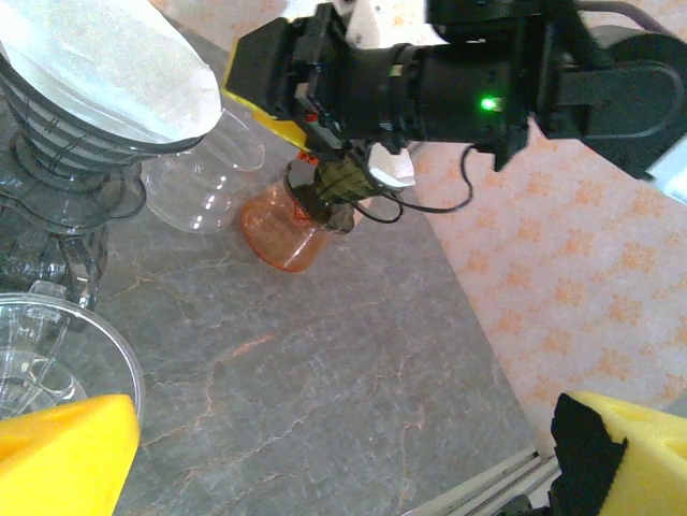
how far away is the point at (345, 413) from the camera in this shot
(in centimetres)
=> Approx. 43.6 cm
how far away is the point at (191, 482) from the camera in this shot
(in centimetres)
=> Approx. 29.5 cm
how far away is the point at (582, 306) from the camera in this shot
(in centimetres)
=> Approx. 76.4 cm
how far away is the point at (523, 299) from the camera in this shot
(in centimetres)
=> Approx. 83.4 cm
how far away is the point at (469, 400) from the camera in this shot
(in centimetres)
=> Approx. 63.4 cm
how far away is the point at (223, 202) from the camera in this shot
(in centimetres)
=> Approx. 47.4 cm
